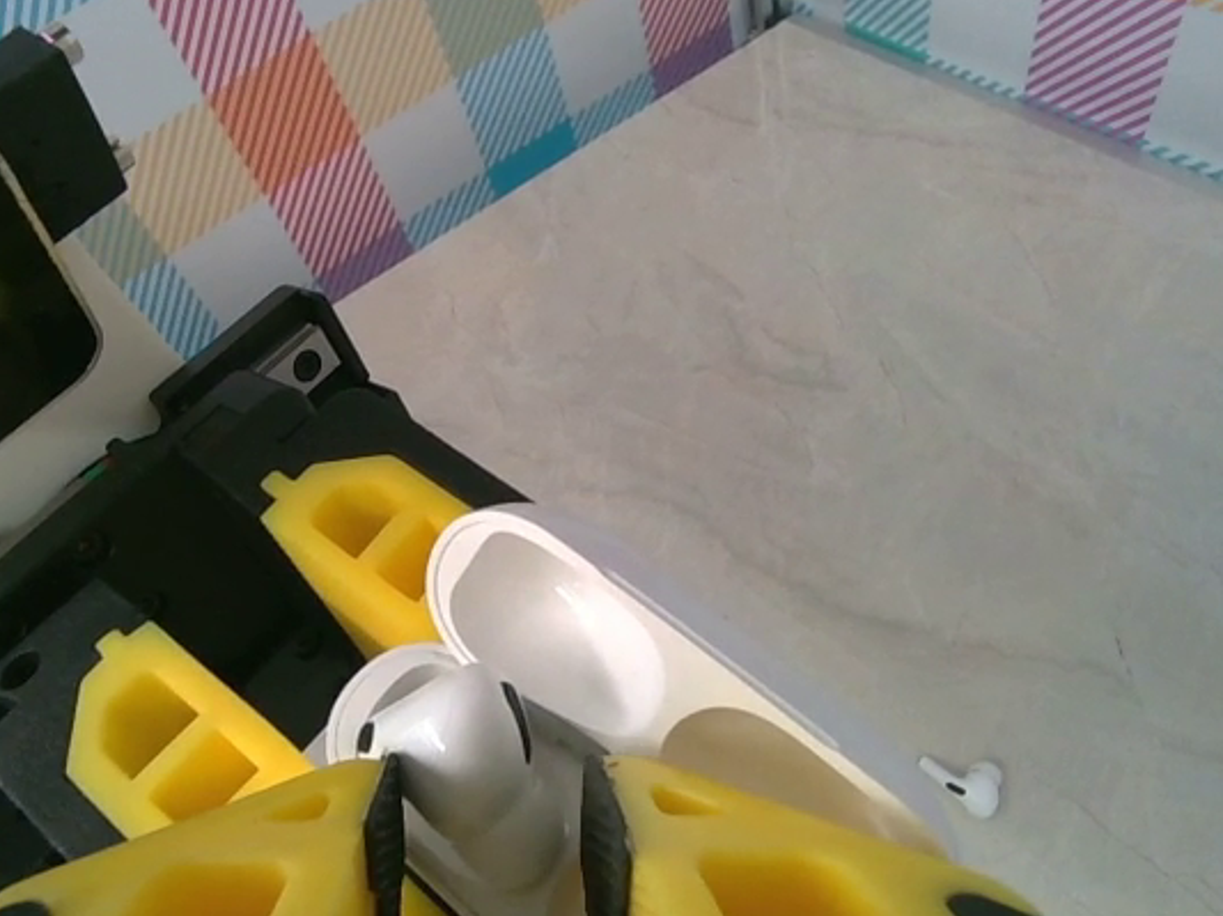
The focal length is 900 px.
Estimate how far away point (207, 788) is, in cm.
10.7
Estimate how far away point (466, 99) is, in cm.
72.4
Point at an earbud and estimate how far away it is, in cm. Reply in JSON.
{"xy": [460, 731], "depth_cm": 8.6}
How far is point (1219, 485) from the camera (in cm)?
41.9
